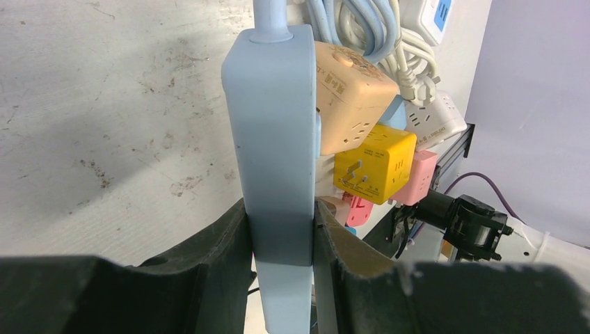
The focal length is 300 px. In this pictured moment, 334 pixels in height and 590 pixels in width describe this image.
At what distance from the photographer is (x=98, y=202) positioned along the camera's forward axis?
0.156 meters

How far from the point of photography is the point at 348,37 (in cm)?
23.9

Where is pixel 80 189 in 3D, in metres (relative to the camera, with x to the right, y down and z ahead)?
(-0.105, 0.009, 0.147)

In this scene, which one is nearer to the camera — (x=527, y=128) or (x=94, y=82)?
(x=94, y=82)

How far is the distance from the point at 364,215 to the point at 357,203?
0.033m

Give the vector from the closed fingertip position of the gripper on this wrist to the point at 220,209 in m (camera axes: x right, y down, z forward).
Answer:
(-0.048, 0.012, 0.071)

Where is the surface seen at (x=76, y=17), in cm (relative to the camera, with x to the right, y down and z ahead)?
(-9.1, -6.5, 12.6)

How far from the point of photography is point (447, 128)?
0.348m

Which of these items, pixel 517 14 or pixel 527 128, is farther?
pixel 527 128

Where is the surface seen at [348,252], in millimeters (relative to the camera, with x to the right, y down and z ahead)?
(15, 22, 82)

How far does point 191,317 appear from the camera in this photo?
63mm

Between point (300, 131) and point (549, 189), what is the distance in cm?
82.0

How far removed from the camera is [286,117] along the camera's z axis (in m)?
0.092

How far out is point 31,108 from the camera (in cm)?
12.4

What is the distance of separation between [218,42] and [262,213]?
0.114 m

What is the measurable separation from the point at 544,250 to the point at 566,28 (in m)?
0.411

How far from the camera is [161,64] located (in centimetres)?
15.7

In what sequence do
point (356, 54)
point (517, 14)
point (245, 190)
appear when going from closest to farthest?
point (245, 190), point (356, 54), point (517, 14)

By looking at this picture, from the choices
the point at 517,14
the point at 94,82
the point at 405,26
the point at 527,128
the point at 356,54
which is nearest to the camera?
the point at 94,82

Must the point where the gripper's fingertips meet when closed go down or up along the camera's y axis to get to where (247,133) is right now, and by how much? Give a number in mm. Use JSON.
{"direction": "up", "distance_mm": 29}

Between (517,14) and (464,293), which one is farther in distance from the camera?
(517,14)

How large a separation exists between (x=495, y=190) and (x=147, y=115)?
84.5 centimetres

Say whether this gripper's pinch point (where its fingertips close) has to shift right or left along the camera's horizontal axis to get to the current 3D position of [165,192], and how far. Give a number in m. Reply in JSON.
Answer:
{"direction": "left", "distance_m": 0.073}

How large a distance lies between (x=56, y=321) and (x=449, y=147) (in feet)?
2.348

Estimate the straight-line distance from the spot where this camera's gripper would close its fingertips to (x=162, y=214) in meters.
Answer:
0.085

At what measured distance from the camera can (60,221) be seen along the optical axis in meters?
0.145

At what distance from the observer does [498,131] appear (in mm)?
694
